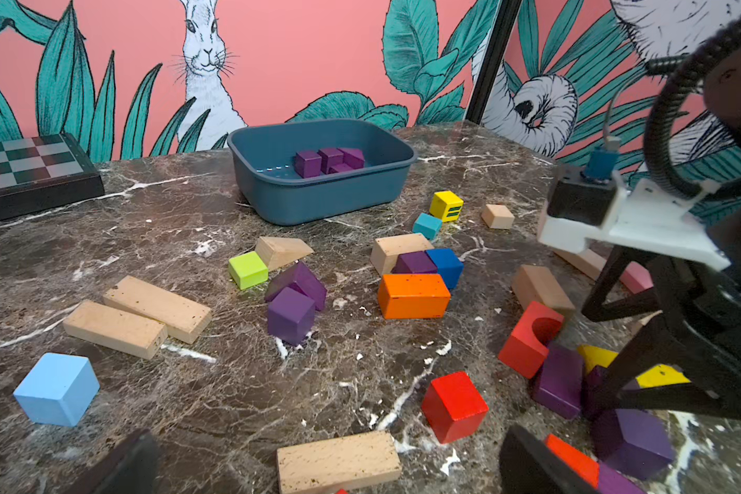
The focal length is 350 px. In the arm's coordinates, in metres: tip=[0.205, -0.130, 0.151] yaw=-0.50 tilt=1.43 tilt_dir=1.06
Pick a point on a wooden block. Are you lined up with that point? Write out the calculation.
Wooden block: pixel (351, 462)
Where the gripper would land, going straight down: below the image
Gap right in the image: about 0.028 m
Gap up in the image: about 0.057 m
Image right, in the arm's axes = (cos(yaw), sin(yaw)) = (cos(-0.50), sin(-0.50)) = (0.878, -0.479)
Image up, in the arm's axes = (-sin(yaw), cos(yaw)) = (0.479, 0.878)
Move = gap right * image right + gap up * image up = 0.028 * (0.878, -0.479) + 0.057 * (0.479, 0.878) = (0.052, 0.037) m
Target = tip + move = (0.205, -0.130) + (0.052, 0.037) = (0.257, -0.093) m
Length of the move = sqrt(0.052^2 + 0.037^2) = 0.064 m
Lined up (within 0.02 m)? 0.064 >= 0.02, so no
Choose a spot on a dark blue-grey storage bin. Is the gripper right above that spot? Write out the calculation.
Dark blue-grey storage bin: pixel (288, 199)
Where the gripper would land, going straight down: below the image
Gap right in the image: about -0.035 m
Gap up in the image: about 0.312 m
Image right, in the arm's axes = (cos(yaw), sin(yaw)) = (cos(-0.50), sin(-0.50)) = (0.878, -0.479)
Image up, in the arm's axes = (-sin(yaw), cos(yaw)) = (0.479, 0.878)
Move = gap right * image right + gap up * image up = -0.035 * (0.878, -0.479) + 0.312 * (0.479, 0.878) = (0.119, 0.291) m
Target = tip + move = (0.205, -0.130) + (0.119, 0.291) = (0.324, 0.161) m
Length of the move = sqrt(0.119^2 + 0.291^2) = 0.314 m
Lined up (within 0.02 m)? 0.314 >= 0.02, so no
